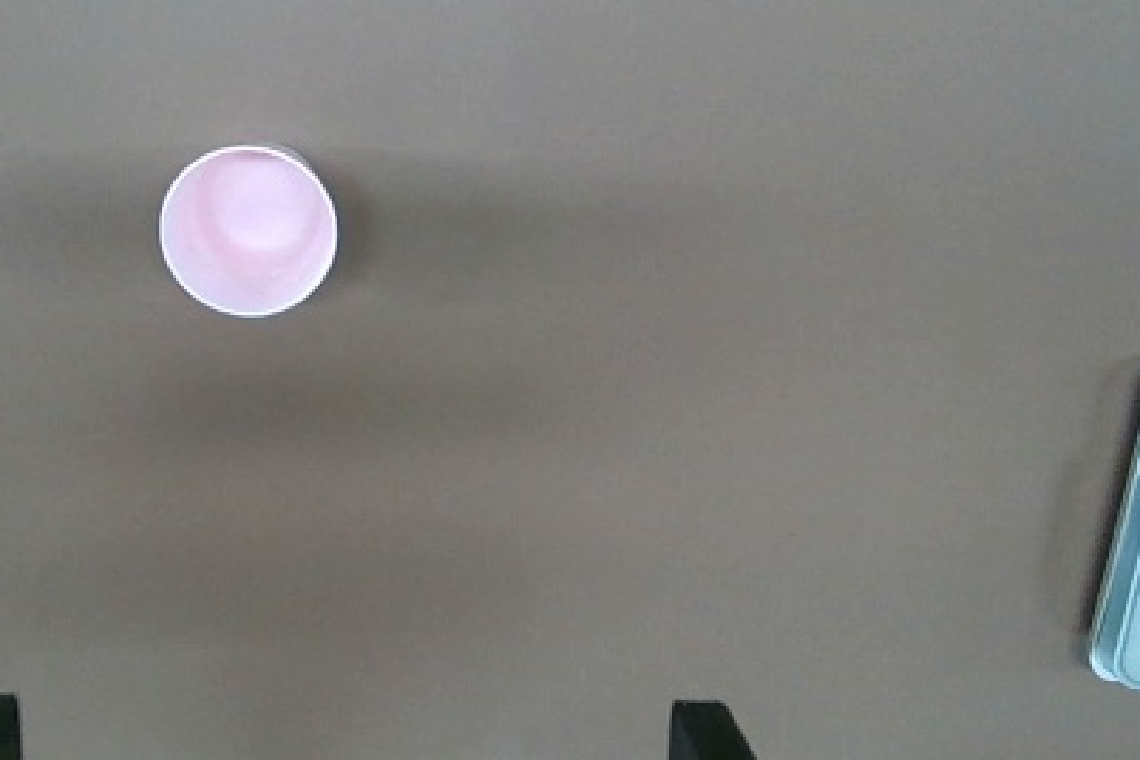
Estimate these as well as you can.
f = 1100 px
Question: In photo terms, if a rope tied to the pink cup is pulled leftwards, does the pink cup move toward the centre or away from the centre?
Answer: away from the centre

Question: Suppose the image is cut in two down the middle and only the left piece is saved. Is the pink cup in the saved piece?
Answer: yes

